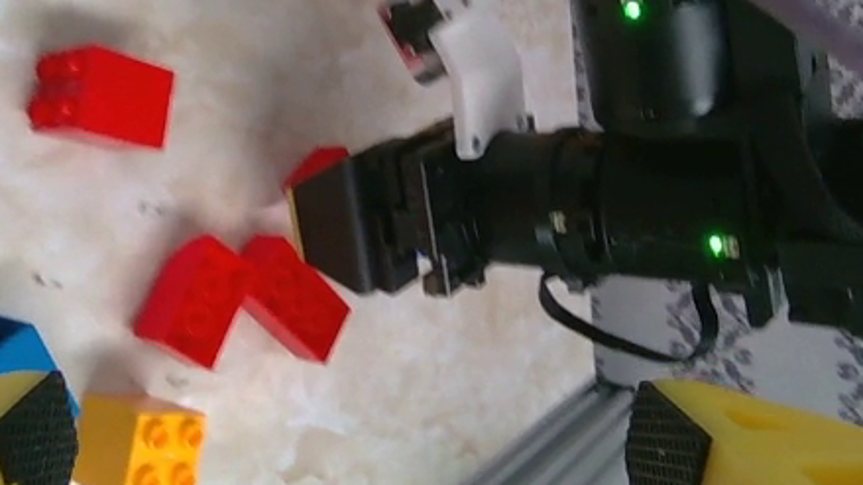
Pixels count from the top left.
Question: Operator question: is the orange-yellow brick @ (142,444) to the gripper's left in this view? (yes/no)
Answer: yes

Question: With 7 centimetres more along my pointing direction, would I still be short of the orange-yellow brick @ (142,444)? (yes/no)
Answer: yes

